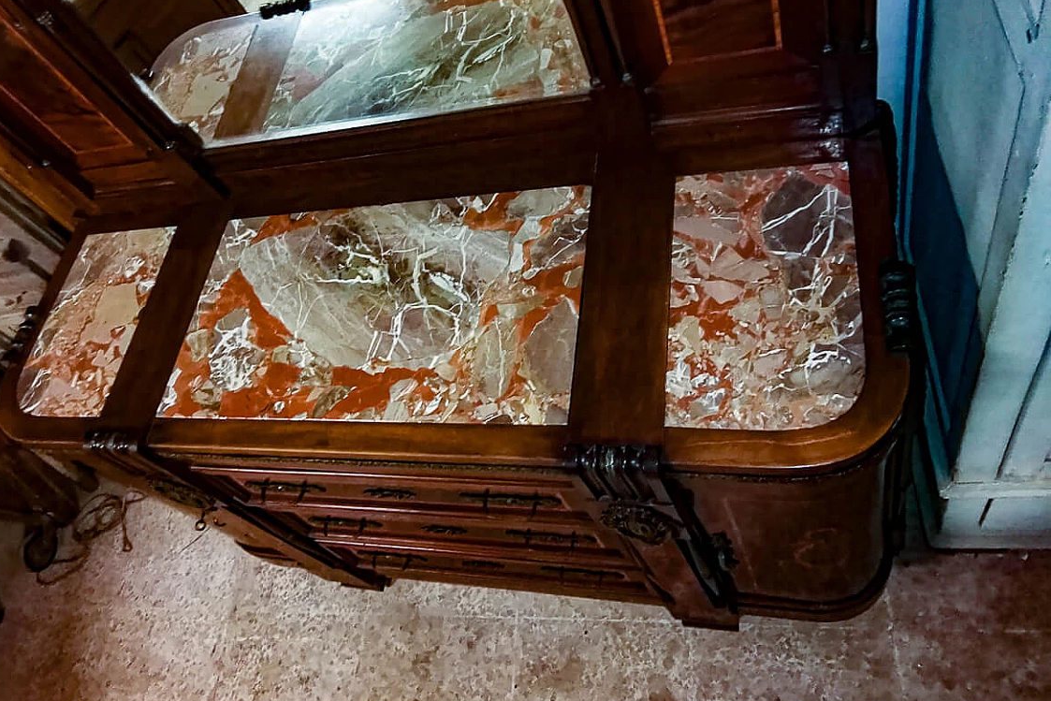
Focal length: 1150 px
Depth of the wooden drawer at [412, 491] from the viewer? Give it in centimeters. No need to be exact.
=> About 171 centimeters.
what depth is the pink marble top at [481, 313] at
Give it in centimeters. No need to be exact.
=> I'd estimate 163 centimeters.
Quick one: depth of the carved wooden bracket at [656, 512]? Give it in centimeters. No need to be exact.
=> Depth: 154 centimeters.
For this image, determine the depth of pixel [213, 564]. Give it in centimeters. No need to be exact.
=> Depth: 246 centimeters.
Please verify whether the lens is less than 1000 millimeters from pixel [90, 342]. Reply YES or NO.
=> NO
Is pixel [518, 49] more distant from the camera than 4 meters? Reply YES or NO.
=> NO
